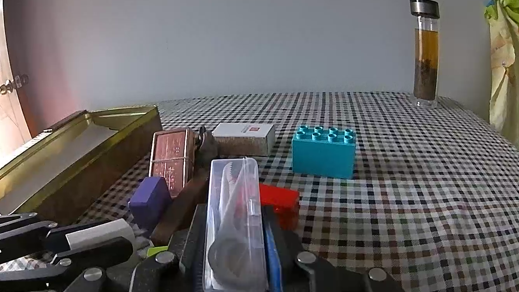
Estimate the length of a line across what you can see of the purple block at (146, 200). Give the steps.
Physical size ≈ 2.8 cm
Opposite edges: (134, 192), (164, 211)
Apparent size = sqrt((164 - 134)^2 + (211 - 192)^2) = 36 px
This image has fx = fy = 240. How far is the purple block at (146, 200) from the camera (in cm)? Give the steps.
Distance = focal length * physical size / apparent size = 240 * 2.8 / 36 = 18.7 cm
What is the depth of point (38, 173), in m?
0.307
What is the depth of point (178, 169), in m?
0.219
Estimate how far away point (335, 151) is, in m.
0.208
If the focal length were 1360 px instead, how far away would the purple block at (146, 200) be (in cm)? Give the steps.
Distance = focal length * physical size / apparent size = 1360 * 2.8 / 36 = 105.8 cm
